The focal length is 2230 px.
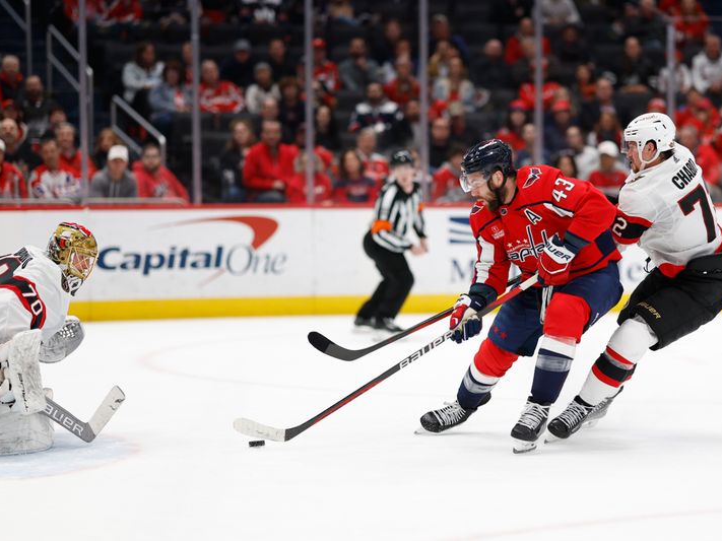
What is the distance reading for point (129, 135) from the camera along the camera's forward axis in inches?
660

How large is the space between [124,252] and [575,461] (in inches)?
372

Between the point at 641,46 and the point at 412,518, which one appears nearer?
the point at 412,518

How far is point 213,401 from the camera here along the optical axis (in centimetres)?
977

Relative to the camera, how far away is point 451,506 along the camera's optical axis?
607cm

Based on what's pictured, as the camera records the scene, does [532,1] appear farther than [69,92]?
Yes

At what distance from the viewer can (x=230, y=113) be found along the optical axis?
17591 mm

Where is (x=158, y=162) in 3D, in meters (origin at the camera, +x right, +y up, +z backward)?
(-1.49, 0.80, -16.50)

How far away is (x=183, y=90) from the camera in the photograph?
17122 mm

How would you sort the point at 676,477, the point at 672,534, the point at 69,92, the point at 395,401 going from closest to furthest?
the point at 672,534, the point at 676,477, the point at 395,401, the point at 69,92

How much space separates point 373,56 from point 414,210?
207 inches

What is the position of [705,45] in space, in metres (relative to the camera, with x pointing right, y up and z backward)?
(3.09, 2.02, -20.05)

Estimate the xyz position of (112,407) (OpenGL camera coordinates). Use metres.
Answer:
(-0.87, -0.48, -7.85)

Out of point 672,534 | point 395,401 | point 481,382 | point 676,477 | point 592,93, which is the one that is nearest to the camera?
point 672,534

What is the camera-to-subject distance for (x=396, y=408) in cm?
930

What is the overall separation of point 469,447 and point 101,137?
29.3 feet

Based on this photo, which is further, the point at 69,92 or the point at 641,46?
the point at 641,46

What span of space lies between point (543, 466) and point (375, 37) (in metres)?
13.3

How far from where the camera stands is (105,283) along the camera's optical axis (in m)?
16.3

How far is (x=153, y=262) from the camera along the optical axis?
1654 cm

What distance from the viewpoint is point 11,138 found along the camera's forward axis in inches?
613

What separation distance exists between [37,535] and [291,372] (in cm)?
596

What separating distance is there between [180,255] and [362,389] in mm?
9040
